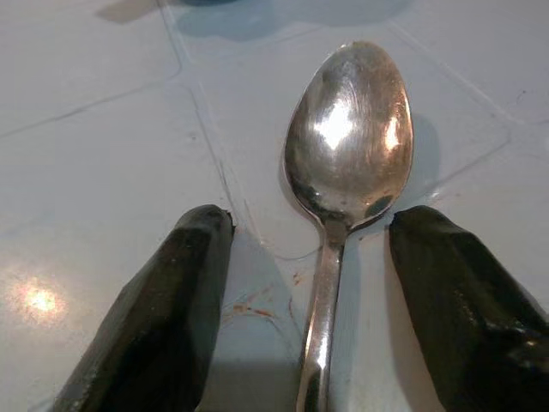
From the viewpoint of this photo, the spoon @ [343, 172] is 10.6 centimeters away.
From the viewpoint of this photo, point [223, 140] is 13.4 centimeters away.
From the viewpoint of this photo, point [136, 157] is 13.1 centimeters away.
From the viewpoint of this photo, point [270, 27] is 17.7 centimeters away.
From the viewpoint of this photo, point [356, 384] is 8.3 centimeters away.
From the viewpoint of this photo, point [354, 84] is 11.1 centimeters away.
